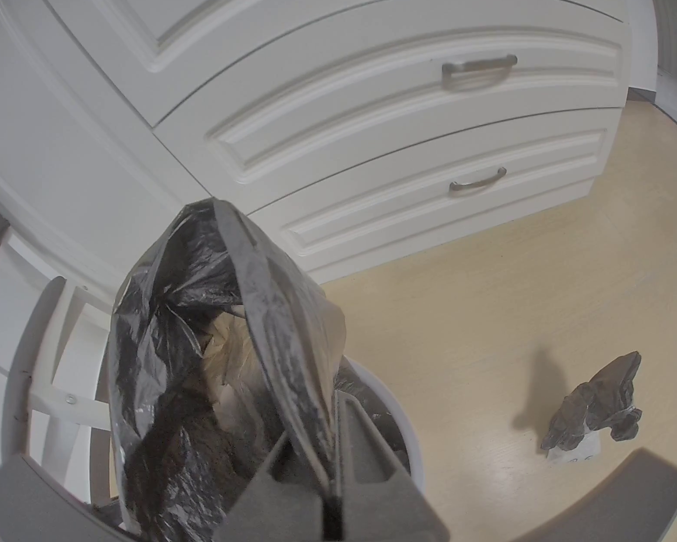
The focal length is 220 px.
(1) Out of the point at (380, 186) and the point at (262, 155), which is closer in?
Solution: the point at (262, 155)
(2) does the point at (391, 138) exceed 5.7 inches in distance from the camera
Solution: yes
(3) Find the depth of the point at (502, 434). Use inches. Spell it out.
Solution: ten inches
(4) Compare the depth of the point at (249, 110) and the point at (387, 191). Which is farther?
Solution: the point at (387, 191)
